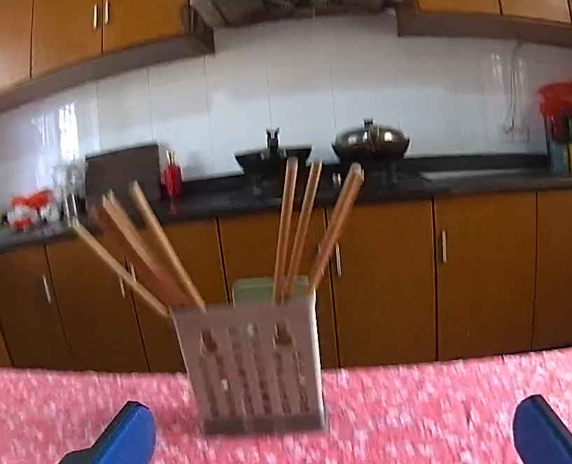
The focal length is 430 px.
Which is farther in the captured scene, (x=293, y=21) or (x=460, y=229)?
(x=293, y=21)

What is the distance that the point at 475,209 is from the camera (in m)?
1.419

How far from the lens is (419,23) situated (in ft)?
5.425

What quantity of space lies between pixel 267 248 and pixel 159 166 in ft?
2.715

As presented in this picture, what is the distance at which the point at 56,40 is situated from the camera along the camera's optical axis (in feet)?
5.310

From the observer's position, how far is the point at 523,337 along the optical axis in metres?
1.483

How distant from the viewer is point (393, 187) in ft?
4.867

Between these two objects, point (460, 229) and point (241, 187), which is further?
point (241, 187)

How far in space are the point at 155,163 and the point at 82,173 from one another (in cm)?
40.8

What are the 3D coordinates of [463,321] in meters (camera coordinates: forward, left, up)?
(1.490, -0.657, -0.326)

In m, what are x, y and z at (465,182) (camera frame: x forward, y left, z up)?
(1.454, -0.639, 0.188)

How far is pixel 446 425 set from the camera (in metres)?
0.367

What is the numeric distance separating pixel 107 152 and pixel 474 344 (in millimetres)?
1871

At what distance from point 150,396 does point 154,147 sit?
167.5 centimetres

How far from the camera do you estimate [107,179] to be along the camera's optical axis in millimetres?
1996

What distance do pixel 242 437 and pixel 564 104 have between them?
201.9 cm

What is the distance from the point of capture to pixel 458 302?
1480mm

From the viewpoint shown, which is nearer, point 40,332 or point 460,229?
point 460,229

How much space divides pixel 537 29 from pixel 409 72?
2.154ft

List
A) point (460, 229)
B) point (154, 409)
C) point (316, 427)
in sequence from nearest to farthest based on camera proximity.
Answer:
point (316, 427) → point (154, 409) → point (460, 229)

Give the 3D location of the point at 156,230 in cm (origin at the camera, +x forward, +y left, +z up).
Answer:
(33.7, 10.4, 0.2)

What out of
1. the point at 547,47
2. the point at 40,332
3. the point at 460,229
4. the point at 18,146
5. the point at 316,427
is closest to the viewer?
the point at 316,427

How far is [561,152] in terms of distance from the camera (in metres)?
1.703
